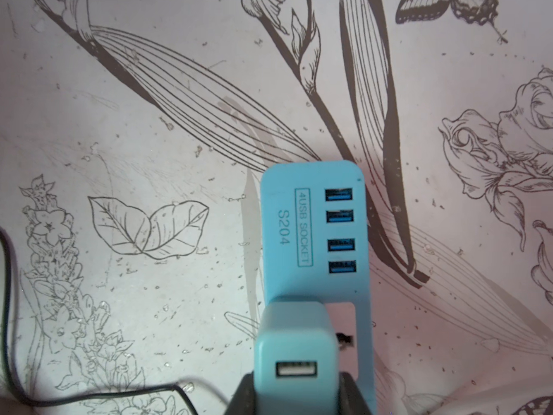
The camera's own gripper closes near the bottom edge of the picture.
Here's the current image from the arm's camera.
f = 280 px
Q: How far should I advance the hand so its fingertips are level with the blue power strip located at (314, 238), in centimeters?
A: 5.1 cm
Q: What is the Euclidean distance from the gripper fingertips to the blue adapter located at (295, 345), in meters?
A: 0.022 m
